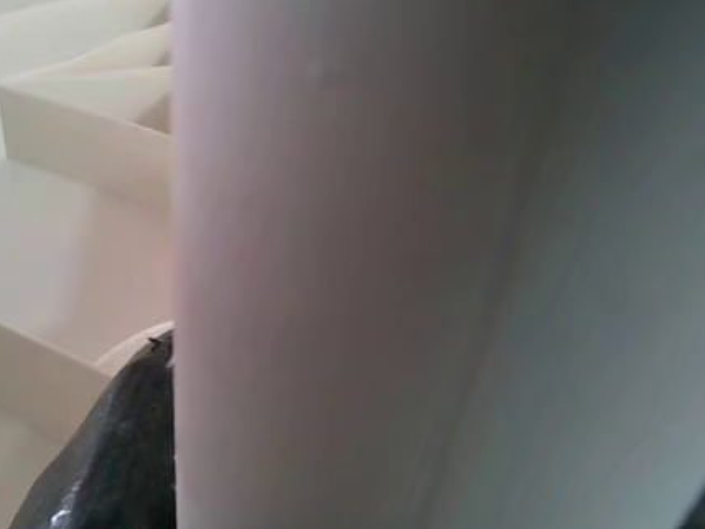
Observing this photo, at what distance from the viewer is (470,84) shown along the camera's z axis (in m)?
0.040

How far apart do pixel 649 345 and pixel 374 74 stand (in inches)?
1.04

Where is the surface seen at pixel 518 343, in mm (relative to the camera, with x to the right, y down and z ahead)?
(11, 5, 46)

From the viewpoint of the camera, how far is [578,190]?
4.2 centimetres

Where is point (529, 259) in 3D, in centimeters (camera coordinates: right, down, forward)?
(1.1, 0.0, 4.4)

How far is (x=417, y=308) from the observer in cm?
4.6

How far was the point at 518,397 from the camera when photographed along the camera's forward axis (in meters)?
0.048

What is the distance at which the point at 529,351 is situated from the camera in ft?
0.153

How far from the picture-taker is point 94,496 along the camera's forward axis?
5.6cm

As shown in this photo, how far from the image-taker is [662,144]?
0.041 metres

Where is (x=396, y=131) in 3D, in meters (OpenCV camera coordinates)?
(0.003, -0.008, 0.041)

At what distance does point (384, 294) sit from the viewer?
0.149 ft

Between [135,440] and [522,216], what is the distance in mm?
41

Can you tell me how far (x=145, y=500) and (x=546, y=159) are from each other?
4.3cm

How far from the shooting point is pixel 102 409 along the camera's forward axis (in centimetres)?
6.6

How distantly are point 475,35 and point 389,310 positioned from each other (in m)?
0.018

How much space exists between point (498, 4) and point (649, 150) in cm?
1.3
